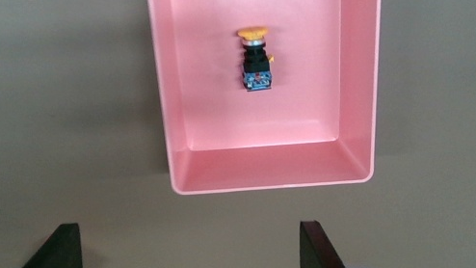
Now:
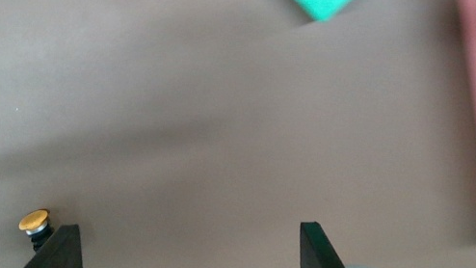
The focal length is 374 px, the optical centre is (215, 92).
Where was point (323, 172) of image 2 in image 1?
[50, 87]
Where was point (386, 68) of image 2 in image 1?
[105, 1]
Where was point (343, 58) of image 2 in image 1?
out of view
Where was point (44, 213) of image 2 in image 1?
out of view
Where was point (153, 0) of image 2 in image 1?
out of view
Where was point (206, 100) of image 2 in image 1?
out of view
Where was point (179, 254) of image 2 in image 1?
out of view
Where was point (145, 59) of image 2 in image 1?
out of view
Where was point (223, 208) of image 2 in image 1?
out of view
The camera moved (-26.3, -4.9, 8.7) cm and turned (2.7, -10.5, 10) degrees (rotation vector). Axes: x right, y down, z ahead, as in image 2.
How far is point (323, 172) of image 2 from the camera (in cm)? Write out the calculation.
In image 1: (50, 87)
Lens distortion: small
Corrected for the turn = (50, 87) rotated by (-2.7, 10.5, -10) degrees = (129, 126)
Disparity in x = 129 - 323 = -194 px
Pixels from centre = 129 - 215 = -86 px
Depth = (focal length × move right - pixels from centre × move ahead) / disparity = (374 × (-26.3) - (-86) × 8.7) / (-194) = (-9836.2 - (-748.2)) / (-194) = -9088 / (-194) = 46.8 cm
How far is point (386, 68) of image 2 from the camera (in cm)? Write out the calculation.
In image 1: (105, 1)
Lens distortion: small
Corrected for the turn = (105, 1) rotated by (-2.7, 10.5, -10) degrees = (165, 36)
Disparity in x = 165 - 386 = -221 px
Pixels from centre = 165 - 215 = -50 px
Depth = (focal length × move right - pixels from centre × move ahead) / disparity = (374 × (-26.3) - (-50) × 8.7) / (-221) = (-9836.2 - (-435)) / (-221) = -9401.2 / (-221) = 42.5 cm
